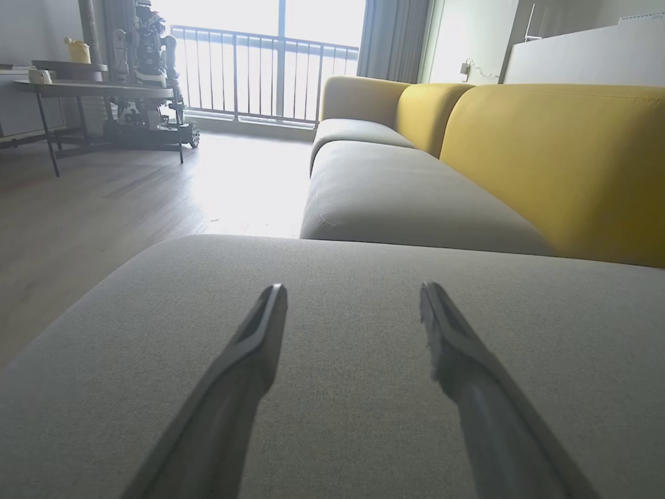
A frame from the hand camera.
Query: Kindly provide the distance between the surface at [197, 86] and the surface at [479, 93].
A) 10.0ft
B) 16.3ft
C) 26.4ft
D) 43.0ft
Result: A) 10.0ft
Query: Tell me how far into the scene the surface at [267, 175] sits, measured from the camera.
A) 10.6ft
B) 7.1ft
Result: B) 7.1ft
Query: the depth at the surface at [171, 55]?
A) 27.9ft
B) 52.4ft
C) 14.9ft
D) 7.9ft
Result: D) 7.9ft
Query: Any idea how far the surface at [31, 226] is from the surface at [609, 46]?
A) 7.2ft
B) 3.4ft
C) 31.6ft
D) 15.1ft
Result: A) 7.2ft
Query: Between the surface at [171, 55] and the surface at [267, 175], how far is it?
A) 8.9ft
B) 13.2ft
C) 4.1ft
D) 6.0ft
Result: C) 4.1ft
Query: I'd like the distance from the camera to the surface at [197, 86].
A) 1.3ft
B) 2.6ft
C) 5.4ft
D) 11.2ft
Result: D) 11.2ft
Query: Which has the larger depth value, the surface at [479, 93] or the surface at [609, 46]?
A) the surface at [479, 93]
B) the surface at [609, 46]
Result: A) the surface at [479, 93]
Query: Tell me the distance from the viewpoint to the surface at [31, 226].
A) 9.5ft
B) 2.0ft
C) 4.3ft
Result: C) 4.3ft
